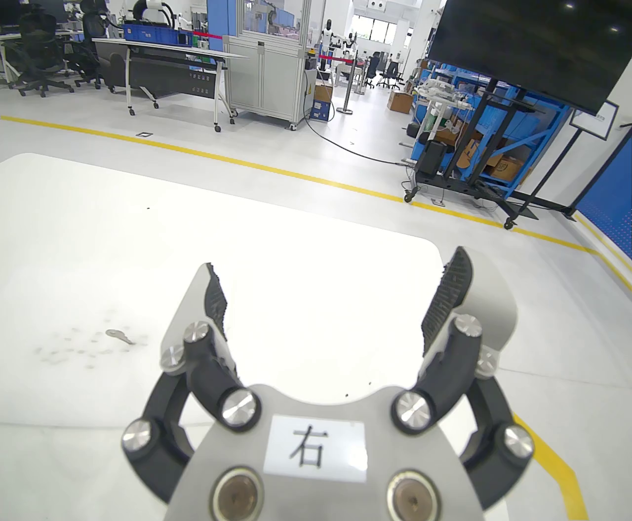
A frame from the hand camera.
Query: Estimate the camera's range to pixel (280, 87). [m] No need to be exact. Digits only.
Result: 2.93
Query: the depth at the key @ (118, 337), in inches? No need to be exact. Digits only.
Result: 10
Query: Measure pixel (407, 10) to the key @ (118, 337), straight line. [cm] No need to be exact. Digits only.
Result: 799
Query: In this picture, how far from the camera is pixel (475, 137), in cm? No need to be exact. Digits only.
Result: 251
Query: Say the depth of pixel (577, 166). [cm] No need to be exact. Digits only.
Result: 233
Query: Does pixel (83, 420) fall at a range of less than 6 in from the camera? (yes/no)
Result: no
